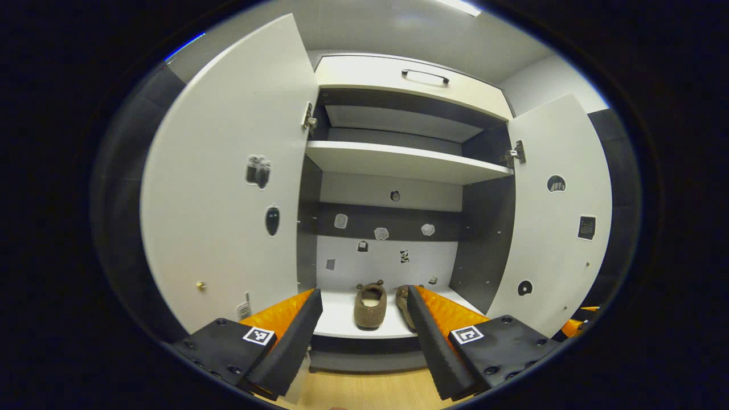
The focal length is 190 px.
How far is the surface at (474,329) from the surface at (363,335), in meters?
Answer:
Between the surface at (474,329) and the surface at (363,335), the distance is 0.415 m.
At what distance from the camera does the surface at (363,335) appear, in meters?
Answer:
Along the camera's viewing axis, the surface at (363,335) is 0.351 m out.
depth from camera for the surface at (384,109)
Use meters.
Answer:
From the lens, the surface at (384,109) is about 0.429 m away.
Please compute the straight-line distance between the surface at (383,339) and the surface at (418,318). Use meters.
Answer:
The estimated distance from the surface at (418,318) to the surface at (383,339) is 0.372 m.
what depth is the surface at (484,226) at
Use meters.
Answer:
The z-distance from the camera to the surface at (484,226) is 0.465 m.
